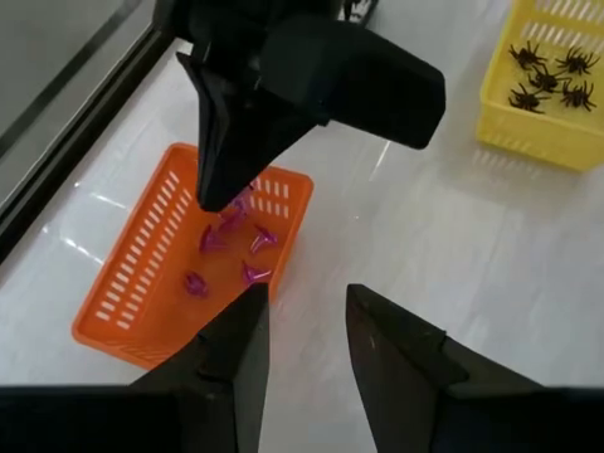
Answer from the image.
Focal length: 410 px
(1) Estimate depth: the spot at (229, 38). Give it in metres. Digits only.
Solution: 0.181
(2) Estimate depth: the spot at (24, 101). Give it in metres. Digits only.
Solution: 1.573
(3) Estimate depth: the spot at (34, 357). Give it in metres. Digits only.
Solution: 0.291
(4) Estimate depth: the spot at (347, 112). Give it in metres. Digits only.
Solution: 0.127
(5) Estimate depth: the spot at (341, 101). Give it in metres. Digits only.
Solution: 0.124
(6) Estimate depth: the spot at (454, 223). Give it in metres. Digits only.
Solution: 0.326
